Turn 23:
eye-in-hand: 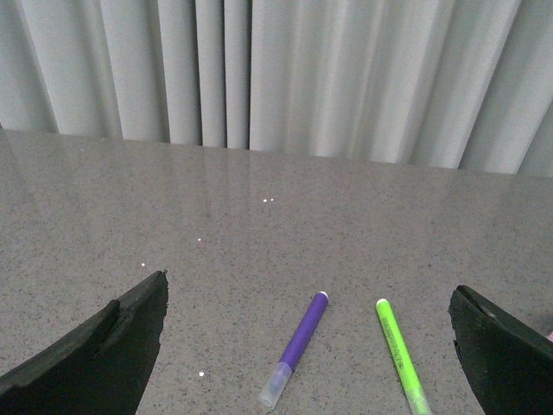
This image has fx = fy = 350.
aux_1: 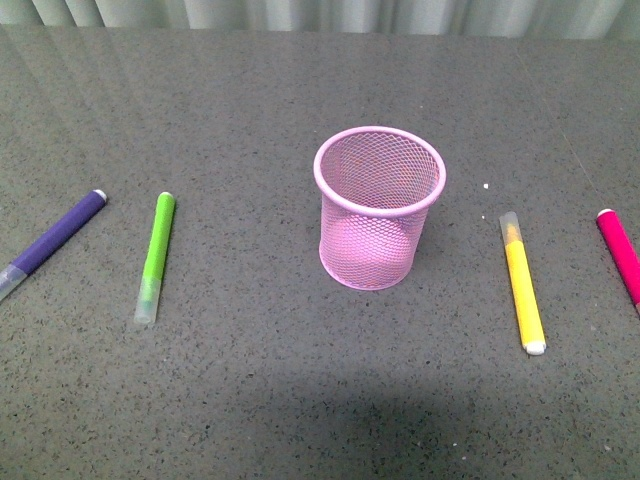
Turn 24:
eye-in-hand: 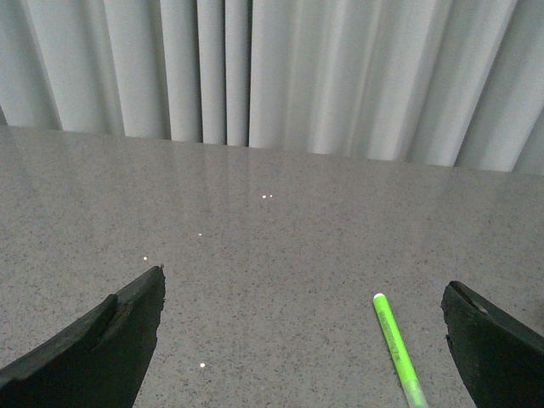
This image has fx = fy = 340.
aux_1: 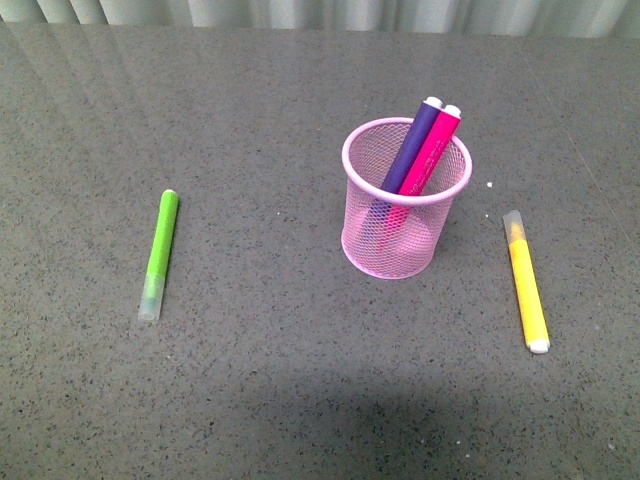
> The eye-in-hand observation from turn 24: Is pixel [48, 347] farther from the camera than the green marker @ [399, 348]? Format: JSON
{"value": false}
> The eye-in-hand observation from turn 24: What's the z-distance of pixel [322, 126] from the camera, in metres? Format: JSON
{"value_m": 0.664}
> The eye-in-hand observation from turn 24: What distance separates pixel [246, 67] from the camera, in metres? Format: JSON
{"value_m": 0.617}
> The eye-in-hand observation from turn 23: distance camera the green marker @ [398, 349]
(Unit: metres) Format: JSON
{"value_m": 0.323}
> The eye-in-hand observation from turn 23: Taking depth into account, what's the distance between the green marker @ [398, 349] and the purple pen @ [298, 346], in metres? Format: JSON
{"value_m": 0.095}
